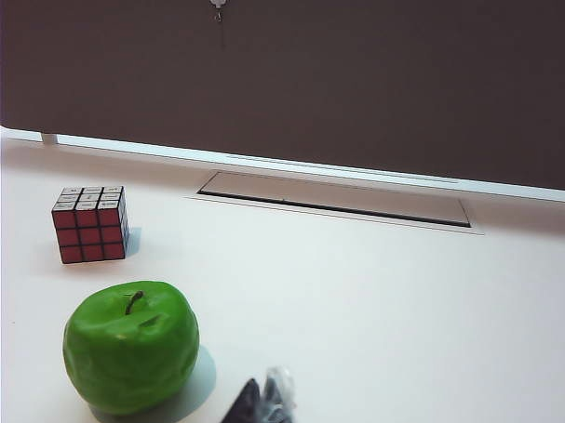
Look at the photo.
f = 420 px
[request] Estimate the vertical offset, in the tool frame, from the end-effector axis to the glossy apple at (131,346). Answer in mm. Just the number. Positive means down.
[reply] 103
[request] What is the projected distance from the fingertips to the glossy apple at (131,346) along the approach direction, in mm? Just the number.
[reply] 103
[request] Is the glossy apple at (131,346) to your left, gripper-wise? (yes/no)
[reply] yes
